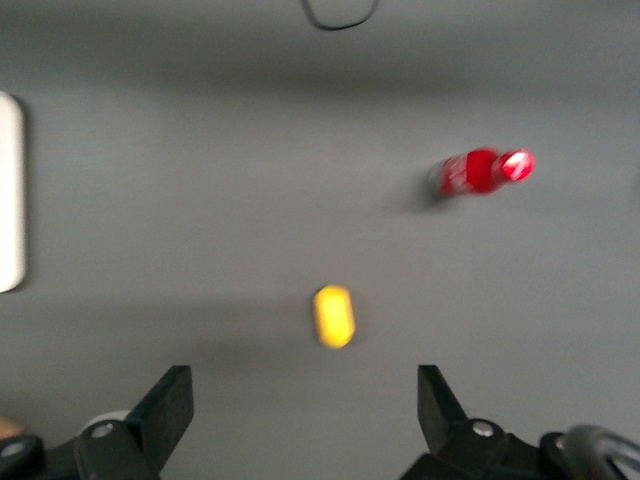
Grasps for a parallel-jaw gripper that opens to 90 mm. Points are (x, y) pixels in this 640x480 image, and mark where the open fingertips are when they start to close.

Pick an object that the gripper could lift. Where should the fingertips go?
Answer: [[310, 316], [355, 310]]

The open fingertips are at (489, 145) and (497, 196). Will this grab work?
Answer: Yes

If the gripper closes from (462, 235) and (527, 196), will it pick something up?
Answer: No

